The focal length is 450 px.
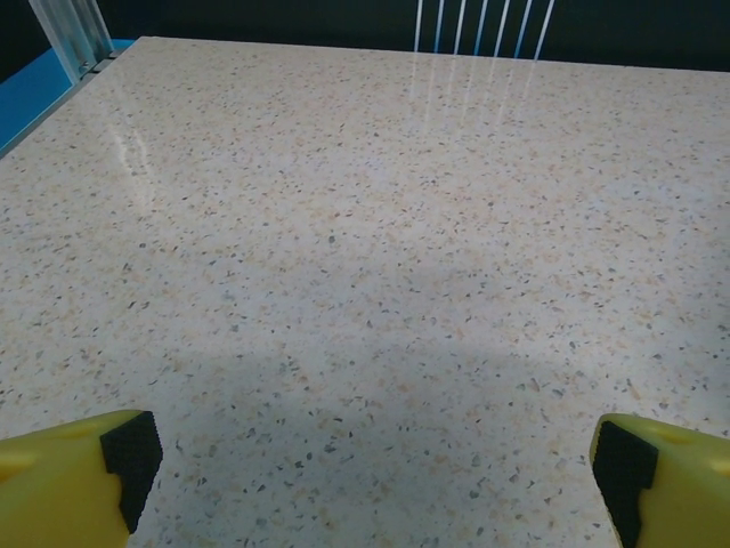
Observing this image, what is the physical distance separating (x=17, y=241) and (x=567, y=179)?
0.32 m

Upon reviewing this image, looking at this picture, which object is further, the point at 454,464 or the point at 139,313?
the point at 139,313

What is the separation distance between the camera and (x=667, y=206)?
0.26 metres

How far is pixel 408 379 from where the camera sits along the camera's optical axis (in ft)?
0.60

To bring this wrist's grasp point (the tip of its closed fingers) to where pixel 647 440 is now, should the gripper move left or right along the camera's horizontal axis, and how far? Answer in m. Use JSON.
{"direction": "right", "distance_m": 0.048}

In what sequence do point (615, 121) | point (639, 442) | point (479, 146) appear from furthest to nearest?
point (615, 121)
point (479, 146)
point (639, 442)

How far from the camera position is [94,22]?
16.42 inches

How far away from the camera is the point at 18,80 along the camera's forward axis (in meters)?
0.37

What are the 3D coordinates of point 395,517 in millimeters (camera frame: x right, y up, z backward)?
(10, -82, -149)

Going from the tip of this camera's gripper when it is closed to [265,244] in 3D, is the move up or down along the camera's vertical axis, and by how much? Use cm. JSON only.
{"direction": "up", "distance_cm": 4.9}

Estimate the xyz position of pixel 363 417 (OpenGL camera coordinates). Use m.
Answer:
(-0.001, -0.056, -0.172)

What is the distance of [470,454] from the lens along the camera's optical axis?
0.534ft

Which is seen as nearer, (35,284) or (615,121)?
(35,284)

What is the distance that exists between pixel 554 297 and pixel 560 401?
54 millimetres

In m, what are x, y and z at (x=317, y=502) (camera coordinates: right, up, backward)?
(-0.016, -0.079, -0.151)

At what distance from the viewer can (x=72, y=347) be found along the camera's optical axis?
0.627ft

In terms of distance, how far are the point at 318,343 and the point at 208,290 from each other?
62mm

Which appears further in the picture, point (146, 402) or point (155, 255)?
point (155, 255)

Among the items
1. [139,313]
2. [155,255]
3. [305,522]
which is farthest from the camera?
[155,255]

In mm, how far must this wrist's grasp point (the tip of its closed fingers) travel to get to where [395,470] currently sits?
76

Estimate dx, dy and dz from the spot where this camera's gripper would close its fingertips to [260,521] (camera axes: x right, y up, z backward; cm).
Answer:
(-3.6, -4.9, -5.4)

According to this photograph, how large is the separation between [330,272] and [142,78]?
26.9cm

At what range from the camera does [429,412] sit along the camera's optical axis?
17.4 centimetres

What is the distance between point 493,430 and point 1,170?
321mm

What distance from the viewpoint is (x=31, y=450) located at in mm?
73

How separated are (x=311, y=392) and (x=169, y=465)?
0.06 meters

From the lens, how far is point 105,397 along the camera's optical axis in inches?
6.92
